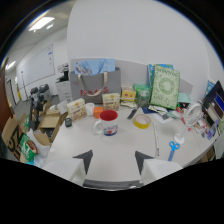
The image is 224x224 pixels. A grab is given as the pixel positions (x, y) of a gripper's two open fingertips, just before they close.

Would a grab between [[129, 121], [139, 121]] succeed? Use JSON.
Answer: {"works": true}

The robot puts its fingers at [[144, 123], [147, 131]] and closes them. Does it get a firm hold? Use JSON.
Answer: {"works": true}

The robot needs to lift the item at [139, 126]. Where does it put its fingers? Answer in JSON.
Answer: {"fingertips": [[133, 120], [146, 129]]}

